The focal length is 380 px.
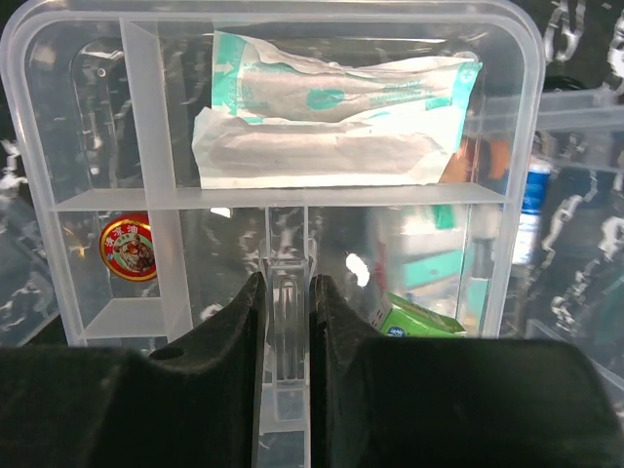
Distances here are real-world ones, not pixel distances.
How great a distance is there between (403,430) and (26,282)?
373 millimetres

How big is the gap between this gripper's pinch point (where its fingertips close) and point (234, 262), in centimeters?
5.7

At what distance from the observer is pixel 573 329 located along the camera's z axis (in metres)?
0.36

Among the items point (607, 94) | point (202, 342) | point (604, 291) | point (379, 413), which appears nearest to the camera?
point (379, 413)

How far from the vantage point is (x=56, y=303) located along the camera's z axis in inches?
12.56

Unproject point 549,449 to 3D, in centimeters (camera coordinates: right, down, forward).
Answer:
(1.8, 1.6, 2.9)

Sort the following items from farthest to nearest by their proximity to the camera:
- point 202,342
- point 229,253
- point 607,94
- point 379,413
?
point 607,94
point 229,253
point 202,342
point 379,413

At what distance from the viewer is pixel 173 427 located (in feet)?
0.14

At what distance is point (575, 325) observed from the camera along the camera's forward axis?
355mm

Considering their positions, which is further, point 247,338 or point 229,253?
point 229,253

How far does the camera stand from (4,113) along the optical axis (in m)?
0.28

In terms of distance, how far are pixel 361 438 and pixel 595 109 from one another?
14.48 inches

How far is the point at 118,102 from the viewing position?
188 millimetres

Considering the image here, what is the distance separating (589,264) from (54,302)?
1.529 feet

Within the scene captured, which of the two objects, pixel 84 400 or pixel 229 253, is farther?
pixel 229 253

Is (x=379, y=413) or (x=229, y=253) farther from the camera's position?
(x=229, y=253)

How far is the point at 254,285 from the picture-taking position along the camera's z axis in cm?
12.6

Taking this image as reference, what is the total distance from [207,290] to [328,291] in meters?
0.10

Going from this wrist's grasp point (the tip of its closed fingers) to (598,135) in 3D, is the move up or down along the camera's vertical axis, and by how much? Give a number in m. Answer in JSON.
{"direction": "up", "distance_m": 0.100}

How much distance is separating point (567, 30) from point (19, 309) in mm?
490

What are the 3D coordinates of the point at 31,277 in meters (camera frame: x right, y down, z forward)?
(-0.231, 0.033, 0.311)

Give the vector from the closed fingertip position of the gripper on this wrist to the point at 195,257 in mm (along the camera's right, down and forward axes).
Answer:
(-52, -6, 46)

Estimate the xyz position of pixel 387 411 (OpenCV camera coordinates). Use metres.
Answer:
(0.006, 0.014, 0.030)

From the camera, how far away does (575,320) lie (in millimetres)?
354

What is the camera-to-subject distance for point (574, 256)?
337mm

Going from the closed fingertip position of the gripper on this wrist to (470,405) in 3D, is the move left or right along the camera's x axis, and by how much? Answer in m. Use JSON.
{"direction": "right", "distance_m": 0.021}

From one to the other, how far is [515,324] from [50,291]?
408mm
